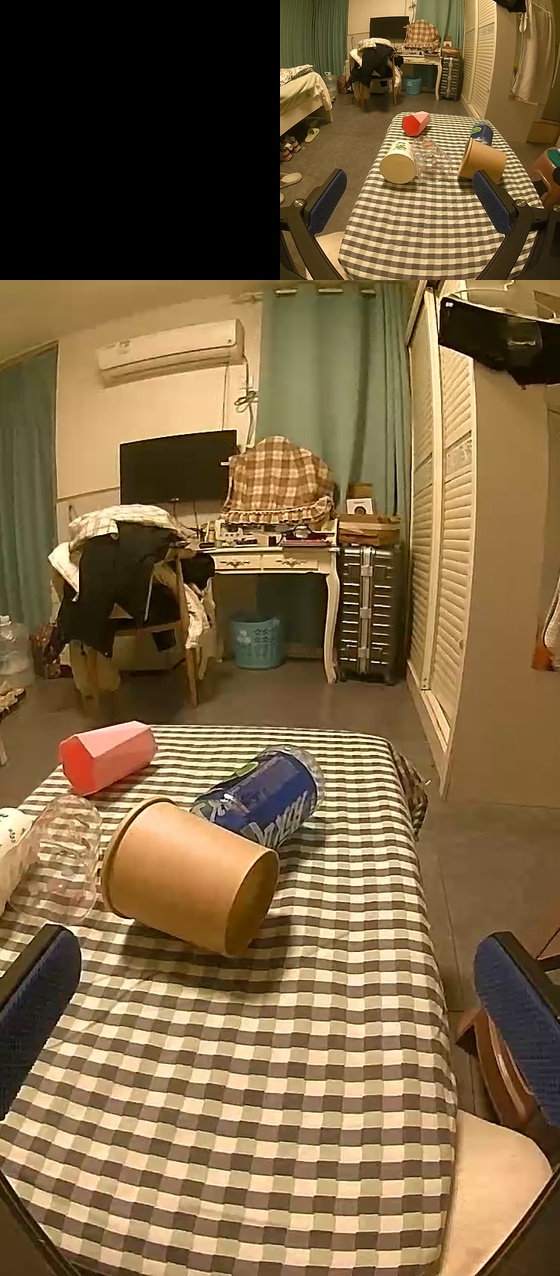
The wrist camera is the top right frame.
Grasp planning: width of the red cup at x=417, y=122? 62 millimetres
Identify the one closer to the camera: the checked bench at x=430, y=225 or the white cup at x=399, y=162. The checked bench
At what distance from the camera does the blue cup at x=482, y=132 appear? 362 millimetres
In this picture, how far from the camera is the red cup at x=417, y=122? 435 millimetres
